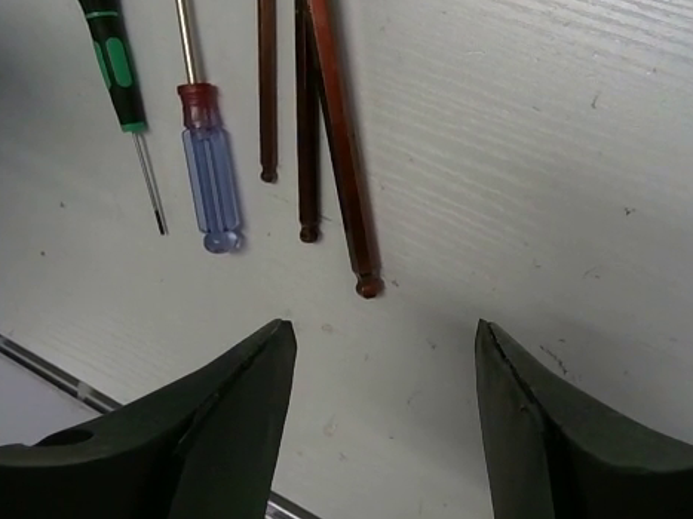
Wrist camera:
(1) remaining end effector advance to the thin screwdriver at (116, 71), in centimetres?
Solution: 14.5 cm.
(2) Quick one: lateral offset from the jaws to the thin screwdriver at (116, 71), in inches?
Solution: Left 4.9 in.
